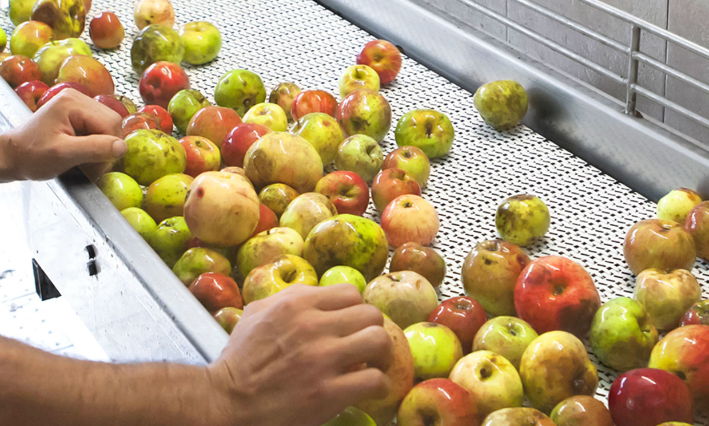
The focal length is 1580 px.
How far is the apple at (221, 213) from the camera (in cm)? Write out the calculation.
Edge pixels: (183, 209), (259, 209)
Actual size ~ 8.2 cm
Apparent size = 259 - 183 = 76 px
Distance from the camera = focal length * actual size / apparent size = 1580 * 8.2 / 76 = 170.5 cm
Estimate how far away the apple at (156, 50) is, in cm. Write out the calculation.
Edge pixels: (130, 50), (184, 50)
Actual size ~ 7.3 cm
Apparent size = 184 - 130 = 54 px
Distance from the camera = focal length * actual size / apparent size = 1580 * 7.3 / 54 = 213.6 cm
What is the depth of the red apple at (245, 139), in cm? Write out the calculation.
Edge pixels: (258, 123), (224, 165)
Actual size ~ 6.4 cm
Apparent size = sqrt((258 - 224)**2 + (165 - 123)**2) = 54 px
Distance from the camera = focal length * actual size / apparent size = 1580 * 6.4 / 54 = 187.3 cm
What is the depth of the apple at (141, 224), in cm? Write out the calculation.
Edge pixels: (123, 209), (151, 239)
Actual size ~ 4.6 cm
Apparent size = sqrt((151 - 123)**2 + (239 - 209)**2) = 41 px
Distance from the camera = focal length * actual size / apparent size = 1580 * 4.6 / 41 = 177.3 cm
